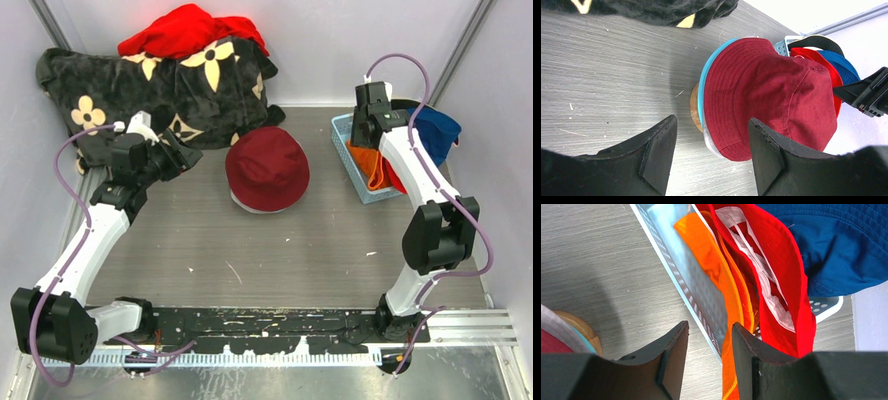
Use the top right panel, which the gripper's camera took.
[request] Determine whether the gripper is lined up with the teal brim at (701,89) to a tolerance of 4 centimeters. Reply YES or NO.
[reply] NO
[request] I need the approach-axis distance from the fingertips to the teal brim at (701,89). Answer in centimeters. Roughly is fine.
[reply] 12 centimeters
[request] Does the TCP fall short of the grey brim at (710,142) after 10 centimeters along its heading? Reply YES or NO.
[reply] NO
